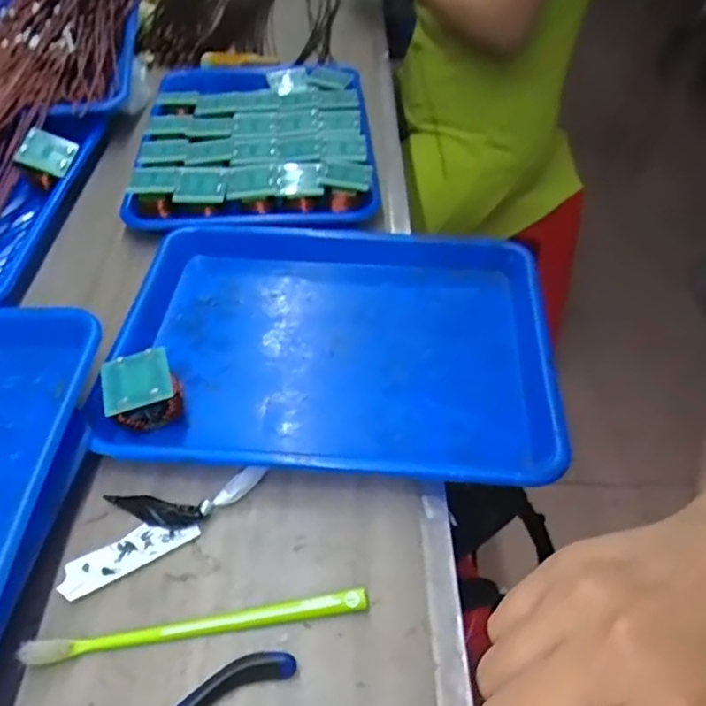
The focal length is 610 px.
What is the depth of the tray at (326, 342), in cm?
48.0
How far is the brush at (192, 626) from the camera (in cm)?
34.3
